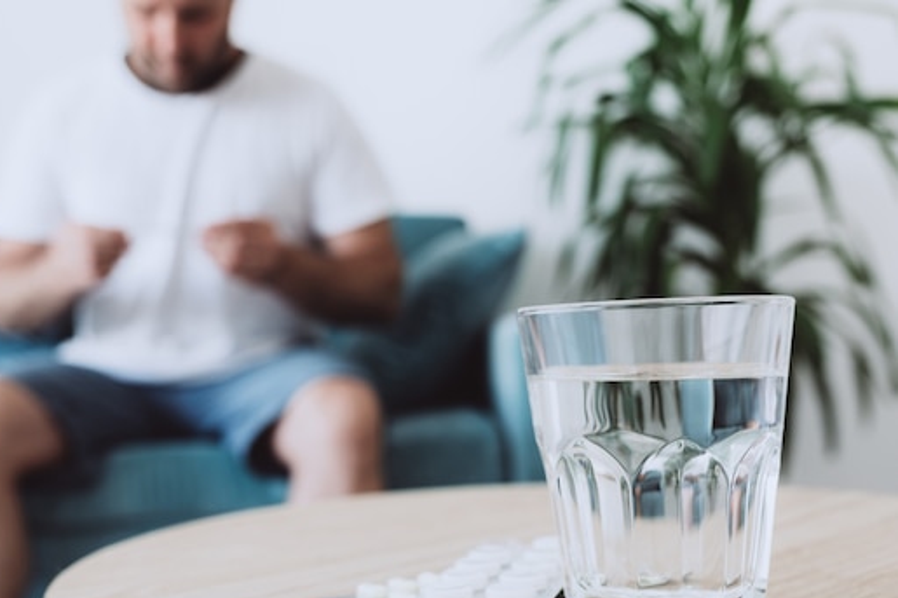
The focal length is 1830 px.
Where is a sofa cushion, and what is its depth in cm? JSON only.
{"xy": [435, 316], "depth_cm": 262.7}
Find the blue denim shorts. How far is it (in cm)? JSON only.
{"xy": [171, 403], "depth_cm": 246.8}
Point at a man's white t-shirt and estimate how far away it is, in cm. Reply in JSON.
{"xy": [180, 199], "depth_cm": 250.8}
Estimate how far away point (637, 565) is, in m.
1.401
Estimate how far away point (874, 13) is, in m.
3.000
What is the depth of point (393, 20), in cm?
321.4
